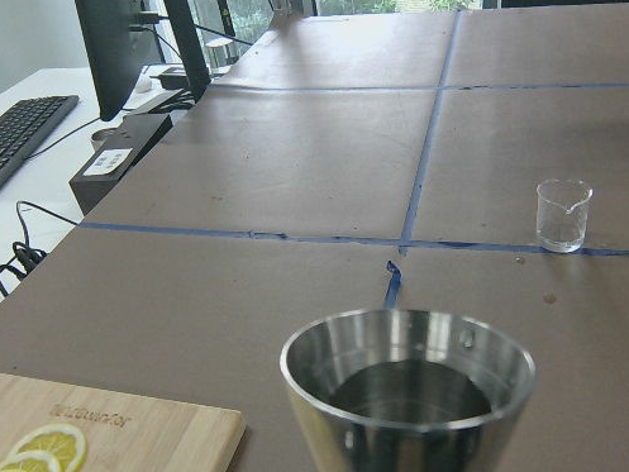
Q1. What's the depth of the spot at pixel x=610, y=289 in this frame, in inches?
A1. Roughly 20.2 in

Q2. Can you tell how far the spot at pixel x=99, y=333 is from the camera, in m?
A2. Roughly 0.568 m

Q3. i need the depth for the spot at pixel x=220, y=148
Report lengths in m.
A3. Roughly 0.848 m

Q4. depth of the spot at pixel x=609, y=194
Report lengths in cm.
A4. Roughly 62.9 cm

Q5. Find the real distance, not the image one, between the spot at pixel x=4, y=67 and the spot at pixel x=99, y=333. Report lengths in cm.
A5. Roughly 199.1 cm

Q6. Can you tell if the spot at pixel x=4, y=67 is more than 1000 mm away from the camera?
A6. Yes

